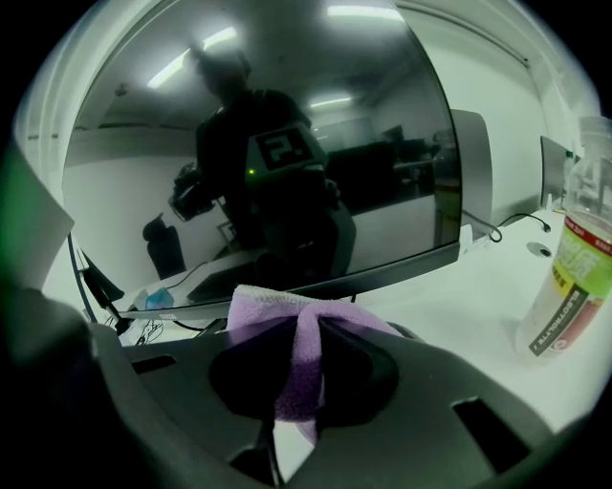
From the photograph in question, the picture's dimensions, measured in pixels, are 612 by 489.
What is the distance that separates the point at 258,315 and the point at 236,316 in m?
0.016

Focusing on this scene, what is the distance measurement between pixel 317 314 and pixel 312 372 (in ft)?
0.140

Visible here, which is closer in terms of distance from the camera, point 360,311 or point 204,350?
point 204,350

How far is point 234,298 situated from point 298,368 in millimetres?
67

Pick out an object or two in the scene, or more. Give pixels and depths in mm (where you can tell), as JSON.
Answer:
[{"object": "cloth", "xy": [299, 329], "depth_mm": 96}, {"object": "monitor", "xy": [258, 154]}]

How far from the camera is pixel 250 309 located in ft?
0.297

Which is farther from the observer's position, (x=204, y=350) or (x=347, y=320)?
(x=347, y=320)

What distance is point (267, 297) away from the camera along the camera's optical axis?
9.6cm

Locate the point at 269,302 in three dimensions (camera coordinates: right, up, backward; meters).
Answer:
(-0.028, -0.039, -0.095)

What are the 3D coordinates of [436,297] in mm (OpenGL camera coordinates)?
(197, -78, -174)

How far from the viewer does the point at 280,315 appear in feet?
0.322

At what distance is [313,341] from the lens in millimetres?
92

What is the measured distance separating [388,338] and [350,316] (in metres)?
0.038

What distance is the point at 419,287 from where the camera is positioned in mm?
207

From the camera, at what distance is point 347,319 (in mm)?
98

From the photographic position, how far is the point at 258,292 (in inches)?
3.75

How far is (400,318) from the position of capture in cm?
17.5
